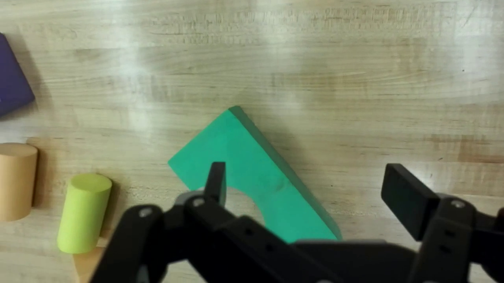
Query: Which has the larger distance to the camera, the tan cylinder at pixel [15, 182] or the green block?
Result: The tan cylinder.
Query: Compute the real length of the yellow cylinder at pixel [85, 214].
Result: 8.5 centimeters.
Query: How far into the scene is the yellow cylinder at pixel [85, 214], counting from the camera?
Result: 29.1 centimeters.
